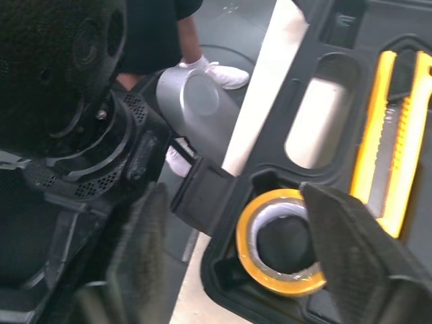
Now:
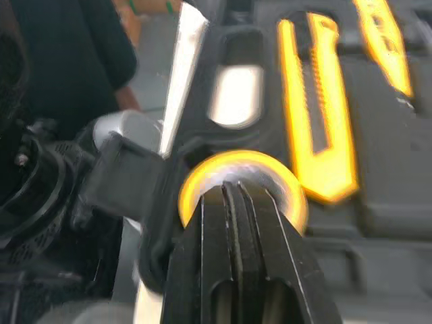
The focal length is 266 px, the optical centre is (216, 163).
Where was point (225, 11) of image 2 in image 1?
[329, 14]
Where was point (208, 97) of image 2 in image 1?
[289, 123]
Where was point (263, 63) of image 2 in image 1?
[350, 97]
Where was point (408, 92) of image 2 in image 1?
out of view
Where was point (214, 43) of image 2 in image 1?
[310, 60]
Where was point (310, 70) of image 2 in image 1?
[394, 121]
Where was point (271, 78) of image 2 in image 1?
[353, 119]
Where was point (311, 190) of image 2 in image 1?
hidden
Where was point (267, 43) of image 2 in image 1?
[362, 74]
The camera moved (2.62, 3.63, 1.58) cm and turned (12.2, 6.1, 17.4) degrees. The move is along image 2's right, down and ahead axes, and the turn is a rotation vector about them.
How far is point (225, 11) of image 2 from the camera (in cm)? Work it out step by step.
Match in image 1: (329, 14)
Lens distortion: small
Without the rotation = (329, 14) rotated by (-12.2, -6.1, -17.4) degrees = (253, 65)
Disparity in y = 65 − 11 = 54 px
Pixels from centre = 65 − 163 = -98 px
Depth = (focal length × move down − pixels from centre × move ahead) ÷ disparity = (266 × 3.63 − (-98) × 1.58) ÷ 54 = (965.58 − (-154.84)) ÷ 54 = 1120.42 ÷ 54 = 20.7 cm
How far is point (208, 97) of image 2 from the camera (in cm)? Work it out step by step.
Match in image 1: (289, 123)
Lens distortion: small
Without the rotation = (289, 123) rotated by (-12.2, -6.1, -17.4) degrees = (252, 164)
Disparity in y = 164 − 97 = 67 px
Pixels from centre = 164 − 163 = 1 px
Depth = (focal length × move down − pixels from centre × move ahead) ÷ disparity = (266 × 3.63 − 1 × 1.58) ÷ 67 = (965.58 − 1.58) ÷ 67 = 964 ÷ 67 = 14.4 cm
